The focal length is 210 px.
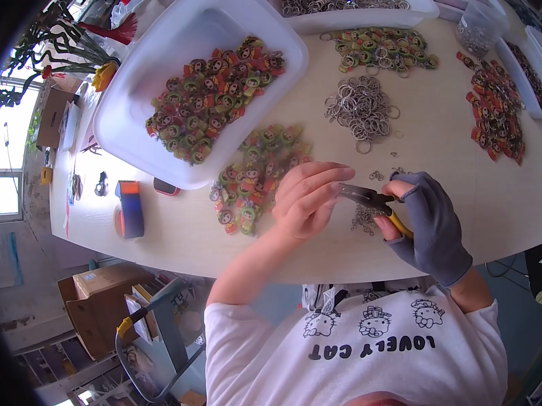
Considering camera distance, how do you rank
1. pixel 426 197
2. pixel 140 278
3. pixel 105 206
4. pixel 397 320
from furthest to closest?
pixel 140 278 → pixel 105 206 → pixel 397 320 → pixel 426 197

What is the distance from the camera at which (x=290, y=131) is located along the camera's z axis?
32.9 centimetres

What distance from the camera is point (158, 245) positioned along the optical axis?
45.6 centimetres

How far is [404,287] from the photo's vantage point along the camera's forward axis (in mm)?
323

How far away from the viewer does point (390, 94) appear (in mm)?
270

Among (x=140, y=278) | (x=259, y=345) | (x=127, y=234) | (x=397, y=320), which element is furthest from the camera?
(x=140, y=278)

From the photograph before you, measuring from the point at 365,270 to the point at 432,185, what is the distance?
0.658ft

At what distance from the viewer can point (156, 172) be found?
0.33 meters

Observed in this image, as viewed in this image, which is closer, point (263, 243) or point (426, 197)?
point (426, 197)

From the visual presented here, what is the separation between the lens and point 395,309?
220mm

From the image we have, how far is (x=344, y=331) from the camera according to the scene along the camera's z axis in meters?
0.21

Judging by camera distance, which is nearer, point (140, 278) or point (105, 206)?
point (105, 206)

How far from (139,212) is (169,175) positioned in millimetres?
217

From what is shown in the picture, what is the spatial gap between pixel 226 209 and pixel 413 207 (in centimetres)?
30.3

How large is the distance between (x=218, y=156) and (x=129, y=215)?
302mm

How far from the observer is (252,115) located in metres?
0.34

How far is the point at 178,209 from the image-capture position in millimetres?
420

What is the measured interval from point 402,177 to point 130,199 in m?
0.56

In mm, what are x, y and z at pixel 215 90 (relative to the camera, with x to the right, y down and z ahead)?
(-104, -199, 325)

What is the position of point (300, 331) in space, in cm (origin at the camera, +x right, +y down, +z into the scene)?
(3.5, 17.3, 24.1)

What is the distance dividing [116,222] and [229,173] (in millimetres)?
396

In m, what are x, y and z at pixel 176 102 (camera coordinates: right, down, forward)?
(-0.174, -0.178, 0.315)

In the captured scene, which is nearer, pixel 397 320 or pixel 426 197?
pixel 426 197
